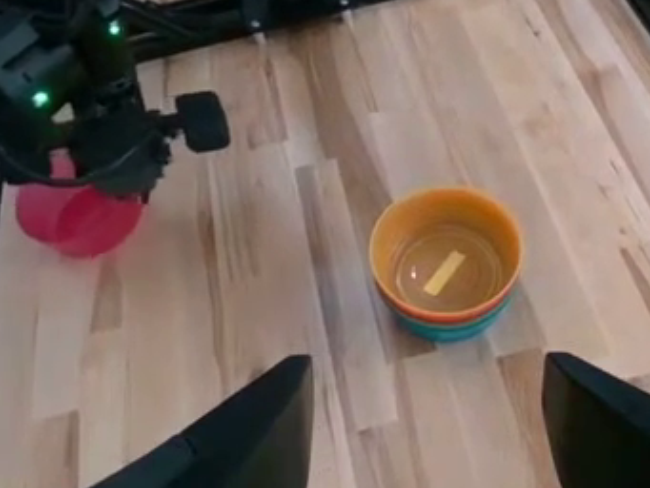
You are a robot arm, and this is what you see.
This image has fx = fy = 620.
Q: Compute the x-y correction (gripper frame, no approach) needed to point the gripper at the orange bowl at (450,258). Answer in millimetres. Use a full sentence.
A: To center the orange bowl at (450,258) on the tool axis, the gripper moves 54 millimetres right and 125 millimetres down.
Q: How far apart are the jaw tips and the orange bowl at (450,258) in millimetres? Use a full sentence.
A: Distance from the claw tips to the orange bowl at (450,258) is estimated at 448 millimetres.
